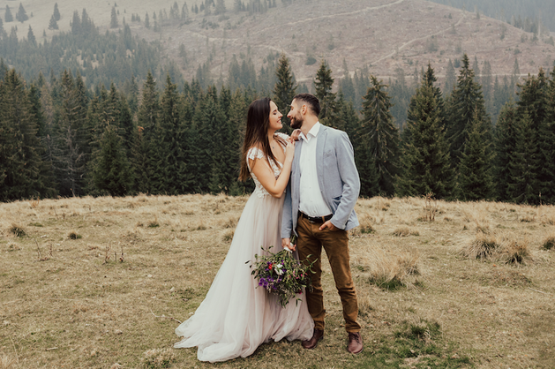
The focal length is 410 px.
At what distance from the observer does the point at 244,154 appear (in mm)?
5194

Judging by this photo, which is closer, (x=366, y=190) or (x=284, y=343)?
(x=284, y=343)

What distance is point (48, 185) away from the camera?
4683 cm

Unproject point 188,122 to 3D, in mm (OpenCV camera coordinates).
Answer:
(-12030, -8452, 54743)

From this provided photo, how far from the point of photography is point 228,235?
11272 millimetres

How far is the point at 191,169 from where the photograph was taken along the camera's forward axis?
52.6 meters

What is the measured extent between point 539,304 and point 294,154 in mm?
4717

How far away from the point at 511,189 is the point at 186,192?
35338mm

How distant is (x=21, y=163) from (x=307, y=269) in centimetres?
4421

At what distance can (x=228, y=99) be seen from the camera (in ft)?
217

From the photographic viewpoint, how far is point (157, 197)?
20.2m

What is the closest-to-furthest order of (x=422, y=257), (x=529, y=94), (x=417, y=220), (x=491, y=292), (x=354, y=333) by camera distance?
(x=354, y=333) → (x=491, y=292) → (x=422, y=257) → (x=417, y=220) → (x=529, y=94)

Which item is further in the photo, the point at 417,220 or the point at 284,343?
the point at 417,220

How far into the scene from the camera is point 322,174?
5.07 metres

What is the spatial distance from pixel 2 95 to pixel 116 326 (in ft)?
168

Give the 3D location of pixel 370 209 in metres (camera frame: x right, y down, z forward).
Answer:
(3.42, 0.88, 15.74)

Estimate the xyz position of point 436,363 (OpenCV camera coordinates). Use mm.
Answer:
(1911, 2136, 5340)

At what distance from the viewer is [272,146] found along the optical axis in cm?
531

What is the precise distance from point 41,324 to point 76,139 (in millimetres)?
53691

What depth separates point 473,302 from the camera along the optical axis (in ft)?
23.2

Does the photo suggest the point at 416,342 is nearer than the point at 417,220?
Yes

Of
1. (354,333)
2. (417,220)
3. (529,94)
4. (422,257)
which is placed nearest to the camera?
(354,333)

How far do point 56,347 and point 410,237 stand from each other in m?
8.91
